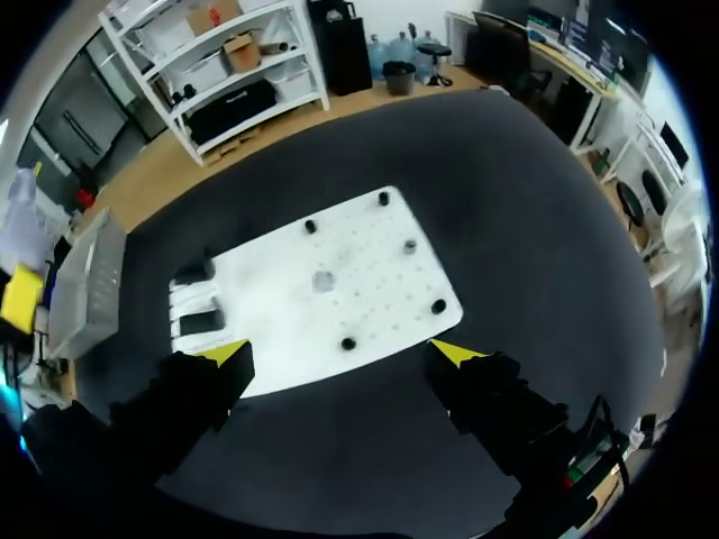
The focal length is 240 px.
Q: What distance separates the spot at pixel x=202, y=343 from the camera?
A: 20.9 cm
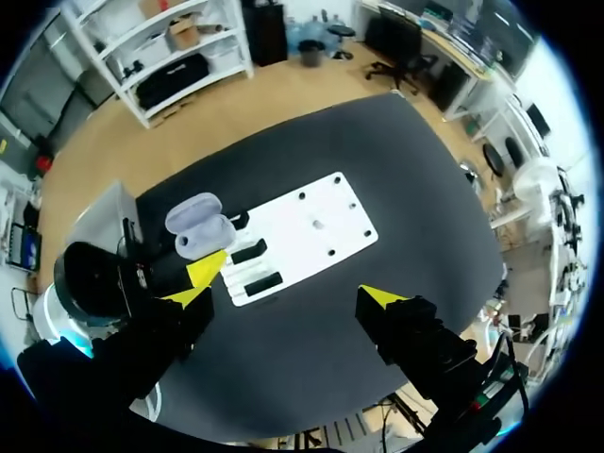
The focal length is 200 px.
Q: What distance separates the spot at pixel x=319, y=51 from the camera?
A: 140.6 cm
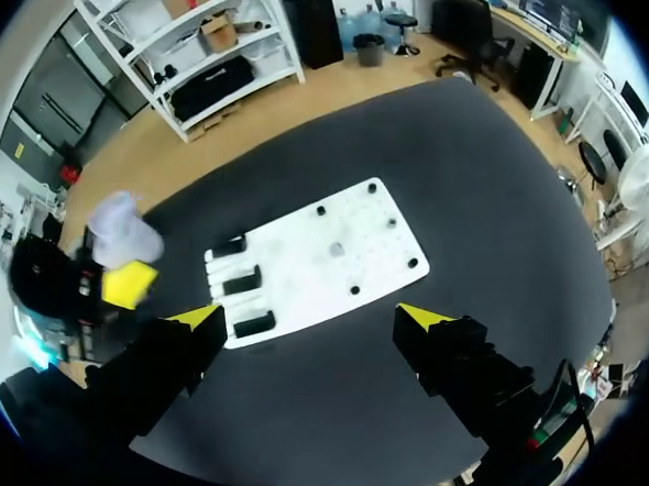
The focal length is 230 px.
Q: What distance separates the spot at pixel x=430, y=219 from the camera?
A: 30.4 cm
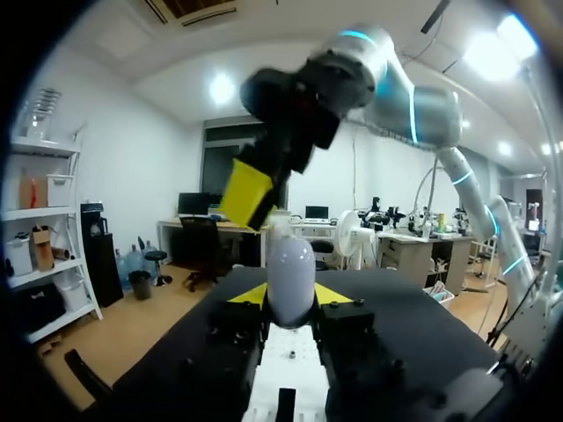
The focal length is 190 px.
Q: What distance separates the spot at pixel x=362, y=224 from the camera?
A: 185.3 cm
